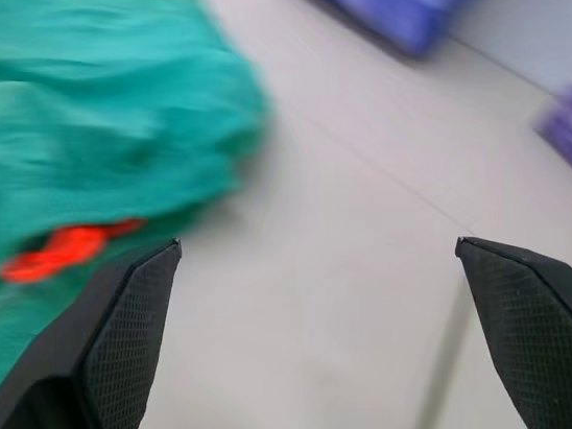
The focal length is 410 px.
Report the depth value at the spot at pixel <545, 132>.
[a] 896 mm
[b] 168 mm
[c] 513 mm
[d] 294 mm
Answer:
c
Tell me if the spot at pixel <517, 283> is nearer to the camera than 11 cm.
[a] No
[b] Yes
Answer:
b
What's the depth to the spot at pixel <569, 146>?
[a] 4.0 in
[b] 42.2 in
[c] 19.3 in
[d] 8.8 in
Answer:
c
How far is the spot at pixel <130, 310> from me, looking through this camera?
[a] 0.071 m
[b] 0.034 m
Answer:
a
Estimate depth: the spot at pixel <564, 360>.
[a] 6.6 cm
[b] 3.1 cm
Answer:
a
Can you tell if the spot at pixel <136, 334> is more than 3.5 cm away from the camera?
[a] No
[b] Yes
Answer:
b
